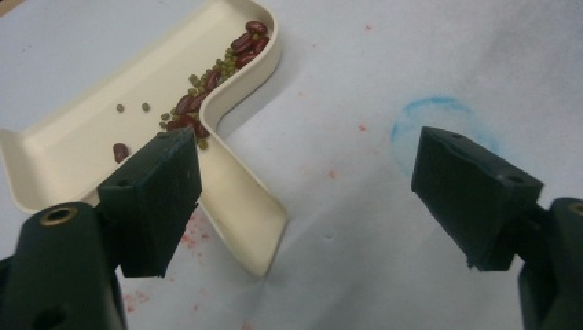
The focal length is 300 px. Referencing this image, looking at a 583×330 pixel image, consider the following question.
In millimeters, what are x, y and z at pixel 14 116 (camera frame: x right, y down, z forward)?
(-205, -36, 219)

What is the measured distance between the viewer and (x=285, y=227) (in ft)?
0.45

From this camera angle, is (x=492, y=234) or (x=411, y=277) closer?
(x=492, y=234)

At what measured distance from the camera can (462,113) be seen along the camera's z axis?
14.2 cm

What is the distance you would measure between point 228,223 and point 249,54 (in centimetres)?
10.5

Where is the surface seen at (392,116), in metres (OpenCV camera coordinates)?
(0.051, -0.025, 0.150)

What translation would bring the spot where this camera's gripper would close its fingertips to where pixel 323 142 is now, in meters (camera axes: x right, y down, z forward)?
(0.012, -0.007, 0.044)

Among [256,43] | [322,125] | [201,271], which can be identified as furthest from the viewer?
[256,43]

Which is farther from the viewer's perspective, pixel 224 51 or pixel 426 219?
pixel 224 51

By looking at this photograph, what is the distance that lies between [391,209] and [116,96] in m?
0.19

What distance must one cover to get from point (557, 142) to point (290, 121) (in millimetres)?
121

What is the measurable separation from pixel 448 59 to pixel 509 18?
0.04m

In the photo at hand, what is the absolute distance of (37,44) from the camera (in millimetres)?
257

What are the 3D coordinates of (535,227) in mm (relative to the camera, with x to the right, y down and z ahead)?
(56, 14, 68)

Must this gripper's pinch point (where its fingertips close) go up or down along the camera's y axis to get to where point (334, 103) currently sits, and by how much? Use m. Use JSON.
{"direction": "up", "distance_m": 0.028}

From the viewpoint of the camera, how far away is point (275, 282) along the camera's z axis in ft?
0.42

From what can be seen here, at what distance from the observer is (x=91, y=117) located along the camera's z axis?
0.651 feet

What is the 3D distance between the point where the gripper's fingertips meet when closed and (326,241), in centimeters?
4.5

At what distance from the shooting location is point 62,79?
22.7cm

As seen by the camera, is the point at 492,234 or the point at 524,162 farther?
the point at 524,162

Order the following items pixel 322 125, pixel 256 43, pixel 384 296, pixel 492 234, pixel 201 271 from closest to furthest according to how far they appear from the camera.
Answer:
pixel 492 234
pixel 384 296
pixel 201 271
pixel 322 125
pixel 256 43

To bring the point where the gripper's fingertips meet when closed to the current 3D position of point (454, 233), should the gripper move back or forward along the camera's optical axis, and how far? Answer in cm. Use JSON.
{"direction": "back", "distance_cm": 2.2}

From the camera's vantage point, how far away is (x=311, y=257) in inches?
5.04

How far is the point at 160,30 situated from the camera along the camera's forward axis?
227 mm

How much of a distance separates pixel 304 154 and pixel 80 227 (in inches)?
4.06

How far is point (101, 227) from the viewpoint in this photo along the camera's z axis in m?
0.07

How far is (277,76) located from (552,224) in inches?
5.82
